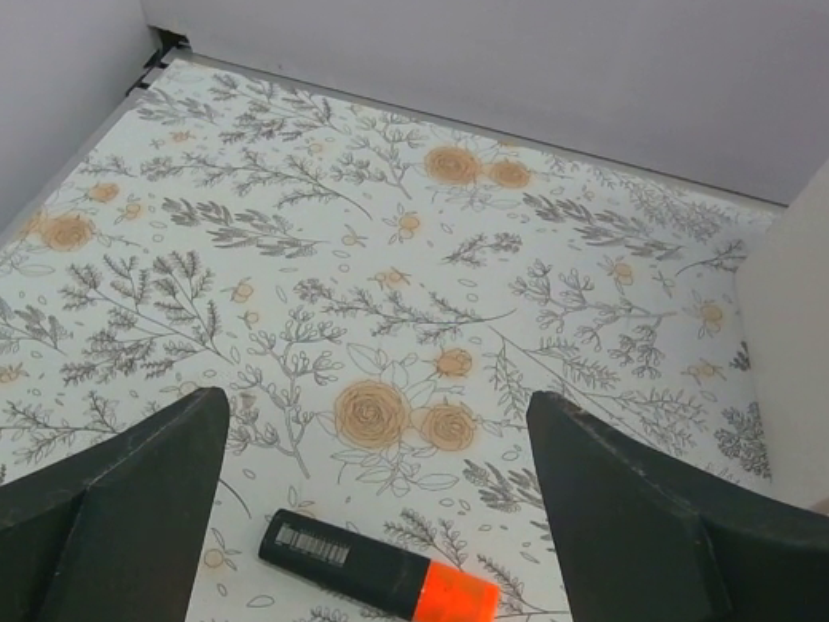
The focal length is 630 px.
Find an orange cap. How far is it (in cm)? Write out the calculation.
Position in the image: (456, 603)
Edges: (420, 590), (493, 615)
Span in pixels = sqrt((493 - 420)^2 + (615 - 590)^2) = 77 px
Real span ≈ 3.2 cm
Depth = focal length * real span / span in pixels = 630 * 3.2 / 77 = 26.2 cm
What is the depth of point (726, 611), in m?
0.067
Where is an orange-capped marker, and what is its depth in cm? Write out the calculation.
Position in the image: (415, 587)
Edges: (267, 532), (494, 617)
Span in pixels = sqrt((494 - 267)^2 + (617 - 532)^2) = 242 px
Real span ≈ 10.4 cm
Depth = focal length * real span / span in pixels = 630 * 10.4 / 242 = 27.1 cm
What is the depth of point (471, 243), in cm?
39.9
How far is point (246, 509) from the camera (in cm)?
29.5
